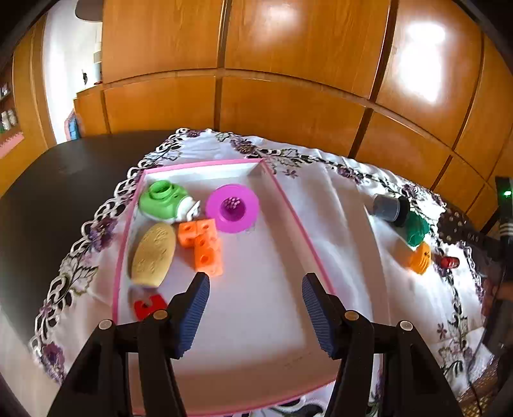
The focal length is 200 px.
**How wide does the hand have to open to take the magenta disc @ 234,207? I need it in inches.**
~2.3 inches

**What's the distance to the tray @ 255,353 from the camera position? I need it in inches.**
~5.4 inches

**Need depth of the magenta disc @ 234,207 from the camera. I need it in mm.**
~220 millimeters

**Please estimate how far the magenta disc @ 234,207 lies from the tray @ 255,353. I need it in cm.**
~15.2 centimeters

